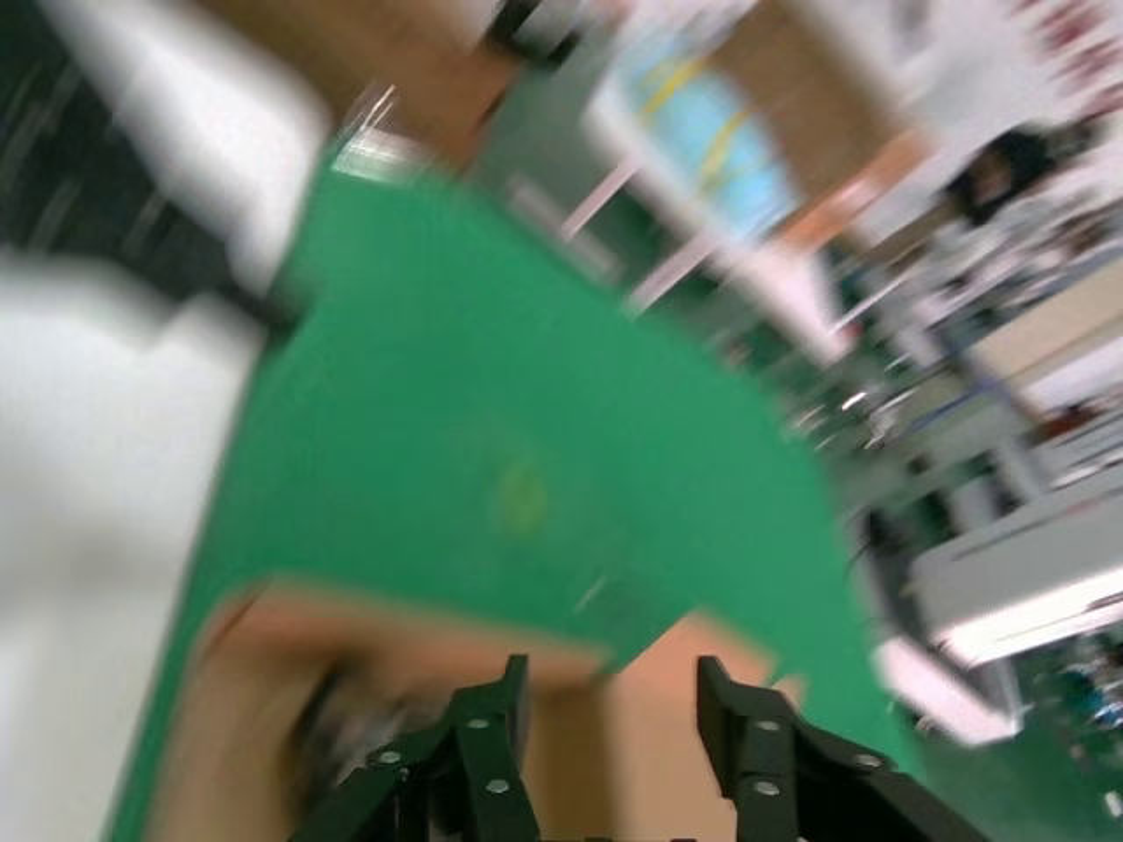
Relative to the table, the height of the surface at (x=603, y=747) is 0.039 meters.
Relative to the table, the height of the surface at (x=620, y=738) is 0.048 meters.
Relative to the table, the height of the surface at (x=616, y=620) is 0.000 meters.
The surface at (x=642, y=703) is 0.043 meters above the table.
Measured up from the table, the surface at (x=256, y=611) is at 0.045 meters.
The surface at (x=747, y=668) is 0.048 meters above the table.
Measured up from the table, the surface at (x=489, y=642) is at 0.049 meters.
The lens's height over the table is 0.298 meters.
